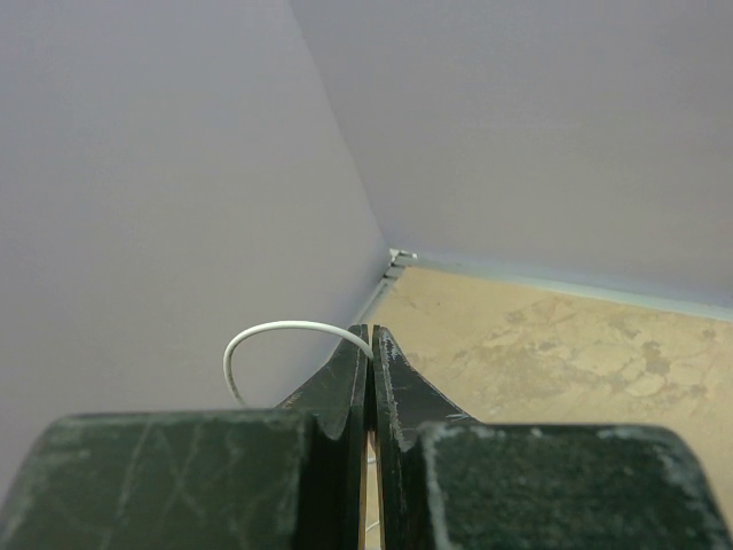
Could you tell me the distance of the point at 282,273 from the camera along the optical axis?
657mm

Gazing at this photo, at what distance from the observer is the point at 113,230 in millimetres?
460

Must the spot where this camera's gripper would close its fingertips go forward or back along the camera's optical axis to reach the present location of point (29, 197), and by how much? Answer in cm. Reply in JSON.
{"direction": "forward", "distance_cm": 24.9}

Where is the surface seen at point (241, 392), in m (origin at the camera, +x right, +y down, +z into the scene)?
(-0.188, 0.154, 0.629)

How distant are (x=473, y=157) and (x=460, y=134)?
0.04m

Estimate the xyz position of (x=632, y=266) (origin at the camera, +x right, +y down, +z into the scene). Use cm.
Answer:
(34.2, -2.1, 59.5)

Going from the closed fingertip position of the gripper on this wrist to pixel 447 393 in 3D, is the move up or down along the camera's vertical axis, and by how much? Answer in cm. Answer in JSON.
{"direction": "down", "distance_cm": 12.9}

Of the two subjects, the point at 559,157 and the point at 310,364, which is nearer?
the point at 559,157

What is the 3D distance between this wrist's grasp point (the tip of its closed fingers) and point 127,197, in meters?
0.42

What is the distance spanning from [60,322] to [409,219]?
0.52 metres

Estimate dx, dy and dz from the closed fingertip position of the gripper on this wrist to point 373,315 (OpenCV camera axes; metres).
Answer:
(-0.001, 0.037, 0.590)

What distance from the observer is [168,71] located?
1.565 feet

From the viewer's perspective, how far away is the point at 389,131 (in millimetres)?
653

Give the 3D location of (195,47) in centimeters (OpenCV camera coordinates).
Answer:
(-20.0, -26.0, 49.4)

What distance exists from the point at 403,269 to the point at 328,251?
14.6 cm

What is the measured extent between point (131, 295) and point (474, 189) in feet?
1.52

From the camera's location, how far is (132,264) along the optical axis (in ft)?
1.58

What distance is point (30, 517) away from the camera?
0.03 m

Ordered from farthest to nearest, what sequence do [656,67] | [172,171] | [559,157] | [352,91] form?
[352,91], [559,157], [172,171], [656,67]

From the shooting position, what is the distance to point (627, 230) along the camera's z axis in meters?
0.56

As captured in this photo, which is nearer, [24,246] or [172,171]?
[24,246]

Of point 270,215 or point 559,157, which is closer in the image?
point 559,157

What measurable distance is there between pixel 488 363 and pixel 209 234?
396 mm

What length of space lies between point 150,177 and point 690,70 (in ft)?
1.79

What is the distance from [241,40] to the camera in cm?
53.7

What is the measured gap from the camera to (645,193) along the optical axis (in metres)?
0.52

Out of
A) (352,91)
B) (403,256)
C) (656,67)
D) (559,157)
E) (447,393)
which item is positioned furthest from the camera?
(403,256)
